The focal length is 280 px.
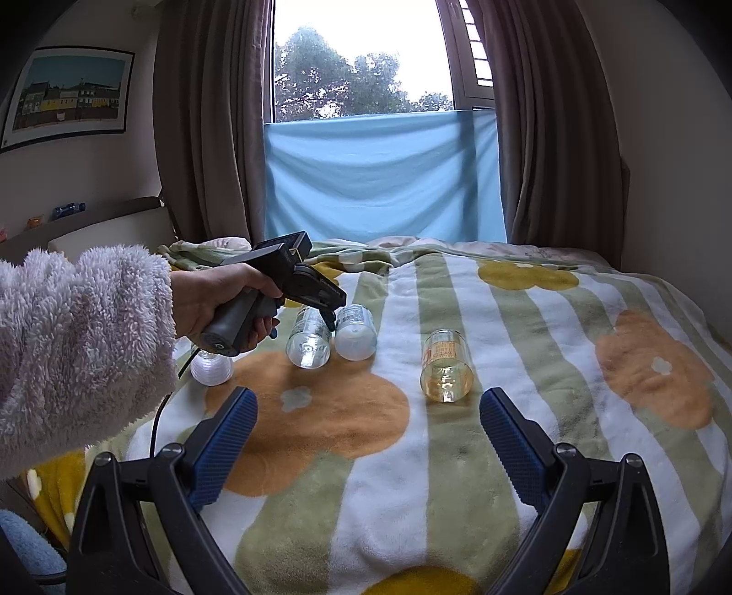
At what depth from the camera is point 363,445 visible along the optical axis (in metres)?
0.256

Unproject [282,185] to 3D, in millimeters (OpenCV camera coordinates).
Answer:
(-381, -584, 1162)

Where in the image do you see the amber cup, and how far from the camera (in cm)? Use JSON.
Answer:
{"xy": [445, 371], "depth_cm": 31.6}

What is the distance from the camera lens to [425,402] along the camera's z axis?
30.8 cm

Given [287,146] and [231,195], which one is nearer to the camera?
[231,195]

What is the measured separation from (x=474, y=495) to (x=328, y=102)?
1409 mm

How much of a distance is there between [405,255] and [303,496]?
645 mm

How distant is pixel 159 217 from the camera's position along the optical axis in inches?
38.93

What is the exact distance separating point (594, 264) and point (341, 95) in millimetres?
1235

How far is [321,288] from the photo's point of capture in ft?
1.135

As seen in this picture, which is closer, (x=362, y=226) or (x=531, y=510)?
(x=531, y=510)

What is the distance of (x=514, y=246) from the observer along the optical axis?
898mm

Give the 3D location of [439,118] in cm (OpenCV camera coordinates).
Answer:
(31.8, -82.8, 95.8)

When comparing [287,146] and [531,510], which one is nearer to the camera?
[531,510]

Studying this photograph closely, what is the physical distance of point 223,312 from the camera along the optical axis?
231 millimetres

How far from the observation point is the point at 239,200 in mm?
1016

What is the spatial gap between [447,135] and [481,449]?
1.187 m

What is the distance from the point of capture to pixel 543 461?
0.209 ft
